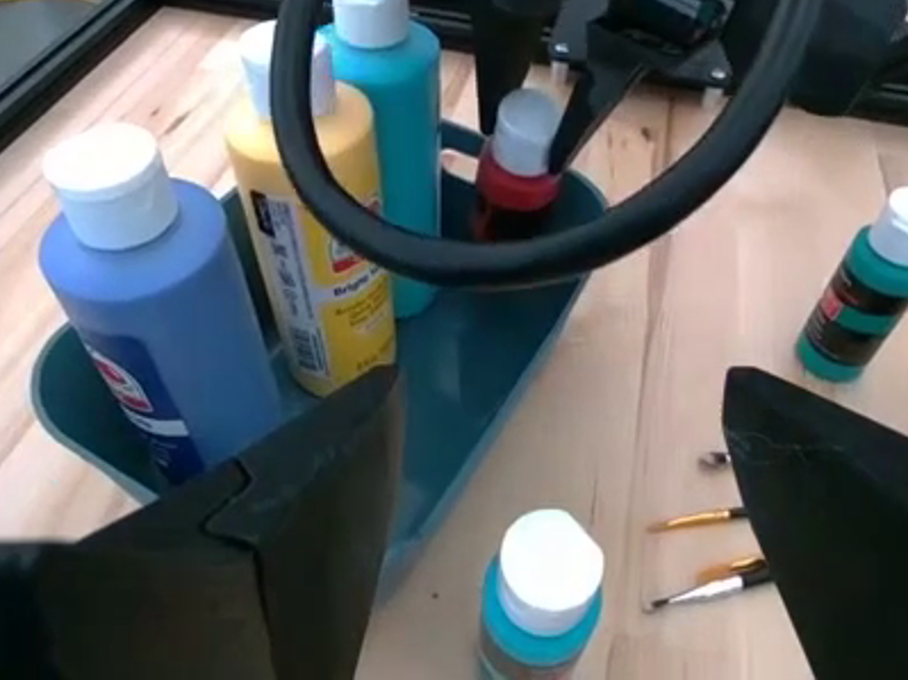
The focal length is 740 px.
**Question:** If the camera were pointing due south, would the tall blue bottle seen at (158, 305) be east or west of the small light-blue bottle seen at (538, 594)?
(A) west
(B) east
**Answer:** B

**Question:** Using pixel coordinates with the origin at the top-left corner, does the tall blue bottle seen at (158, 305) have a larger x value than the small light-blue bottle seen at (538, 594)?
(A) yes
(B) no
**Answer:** B

